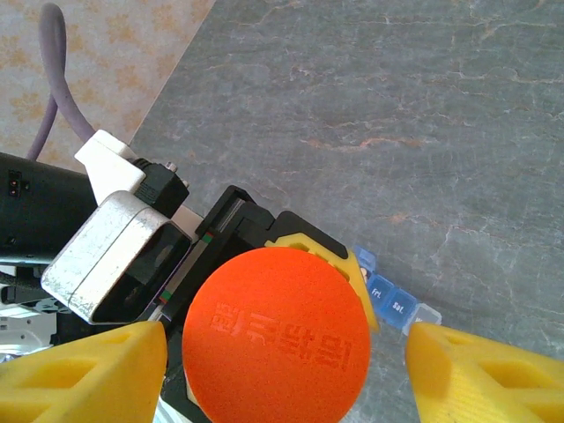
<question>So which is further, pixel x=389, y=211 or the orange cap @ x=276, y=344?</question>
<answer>Pixel x=389, y=211 is the farther one.</answer>
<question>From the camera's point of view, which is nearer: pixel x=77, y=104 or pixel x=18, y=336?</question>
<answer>pixel x=18, y=336</answer>
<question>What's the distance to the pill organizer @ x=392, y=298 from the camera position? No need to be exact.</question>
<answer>It's roughly 0.39 m from the lens.</answer>
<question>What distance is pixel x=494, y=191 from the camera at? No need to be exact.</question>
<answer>Roughly 0.39 m.</answer>
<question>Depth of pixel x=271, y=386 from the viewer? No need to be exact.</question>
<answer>Somewhere near 0.08 m.</answer>
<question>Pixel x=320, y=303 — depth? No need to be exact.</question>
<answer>Somewhere near 0.09 m.</answer>
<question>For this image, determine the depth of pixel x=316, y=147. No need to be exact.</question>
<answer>About 0.51 m.</answer>
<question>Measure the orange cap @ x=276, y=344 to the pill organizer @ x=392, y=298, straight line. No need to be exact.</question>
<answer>About 0.34 m, straight-line.</answer>
